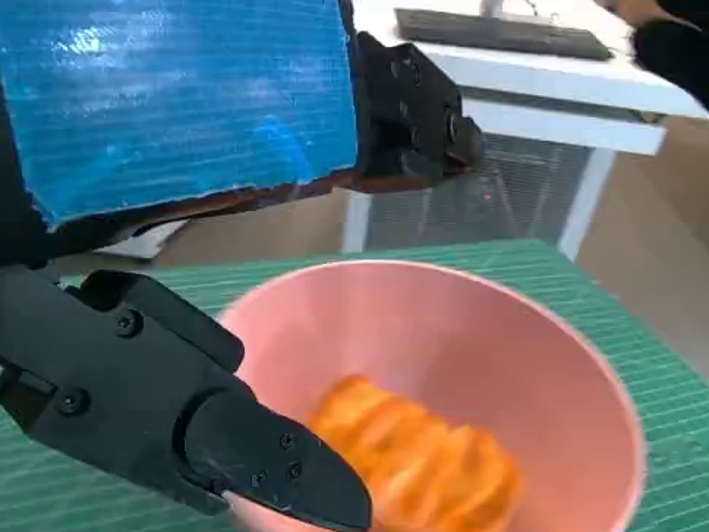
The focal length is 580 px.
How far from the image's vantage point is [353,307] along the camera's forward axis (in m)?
0.327

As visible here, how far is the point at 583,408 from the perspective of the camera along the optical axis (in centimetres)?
28.1

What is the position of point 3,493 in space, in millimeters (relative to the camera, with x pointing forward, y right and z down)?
(289, -178, 115)

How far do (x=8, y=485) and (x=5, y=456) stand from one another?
0.020 m

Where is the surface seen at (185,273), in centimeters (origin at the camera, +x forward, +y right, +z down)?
(47.2, -13.9, 0.6)

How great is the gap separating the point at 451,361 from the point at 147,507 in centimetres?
18.2

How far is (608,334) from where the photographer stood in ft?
1.514

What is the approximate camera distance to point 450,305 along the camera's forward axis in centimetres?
33.6

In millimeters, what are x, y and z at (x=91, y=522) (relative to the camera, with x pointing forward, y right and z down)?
(281, -130, 127)

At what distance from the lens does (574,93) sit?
1.052 m

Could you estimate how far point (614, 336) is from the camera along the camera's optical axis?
0.460 metres

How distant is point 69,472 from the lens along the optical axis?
0.303 metres

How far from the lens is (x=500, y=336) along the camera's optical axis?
0.325 metres

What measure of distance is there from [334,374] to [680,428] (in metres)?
0.242

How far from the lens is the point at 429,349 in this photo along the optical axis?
0.339m
